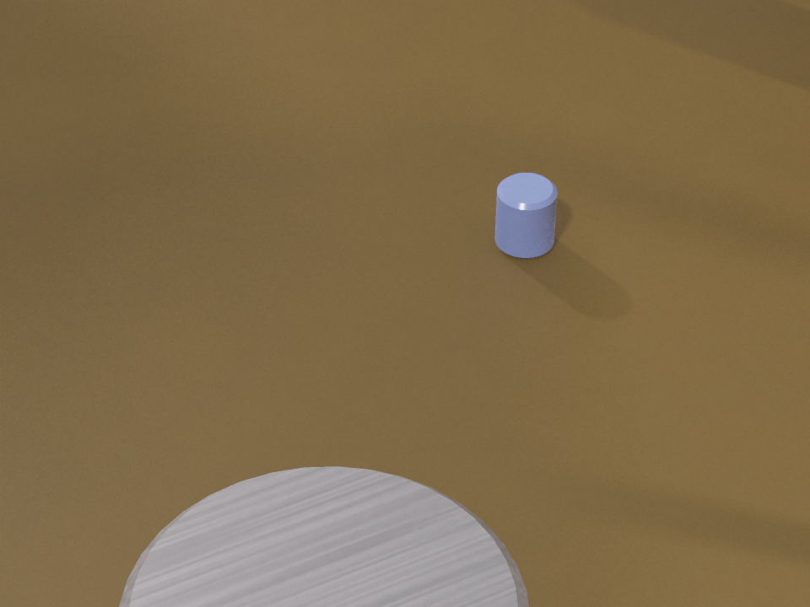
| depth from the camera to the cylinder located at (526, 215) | 61 cm |
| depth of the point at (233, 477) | 55 cm |
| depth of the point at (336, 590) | 32 cm |
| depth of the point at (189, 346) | 59 cm |
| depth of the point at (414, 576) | 33 cm |
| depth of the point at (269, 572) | 33 cm |
